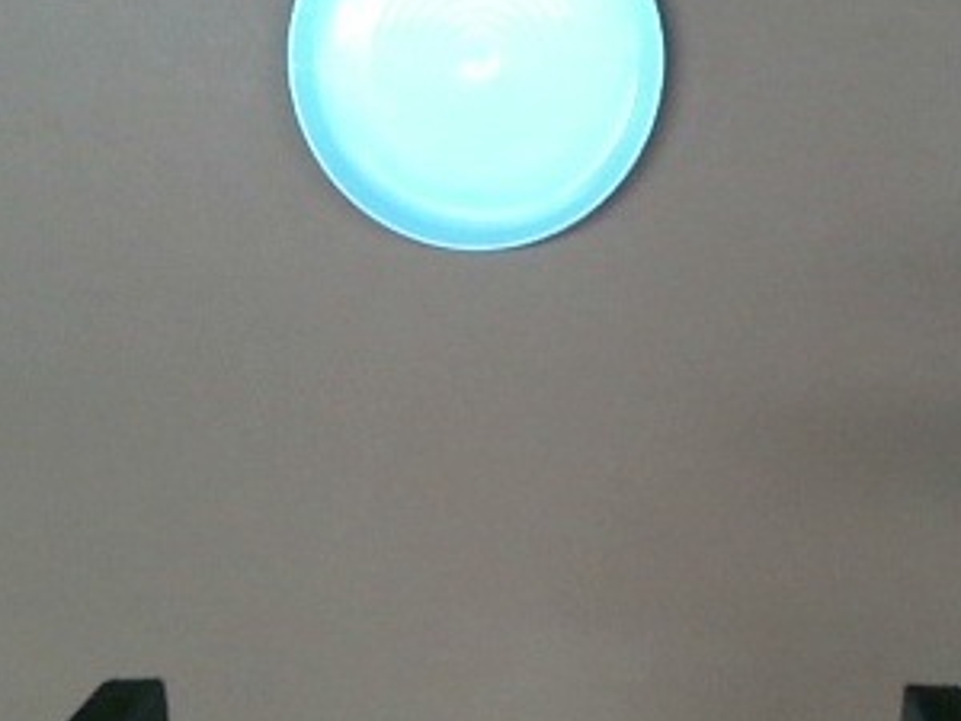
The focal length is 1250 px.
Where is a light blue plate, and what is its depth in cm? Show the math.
Position in the image: (478, 46)
Endpoints: (289, 57), (661, 57)
Size in the image = 661 − 289 = 372 px
Real size ≈ 18.3 cm
Depth = focal length × real size ÷ size in the image = 1250 × 18.3 ÷ 372 = 61.5 cm
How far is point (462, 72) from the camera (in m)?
0.62
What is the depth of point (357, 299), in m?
0.65
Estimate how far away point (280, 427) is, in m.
0.66
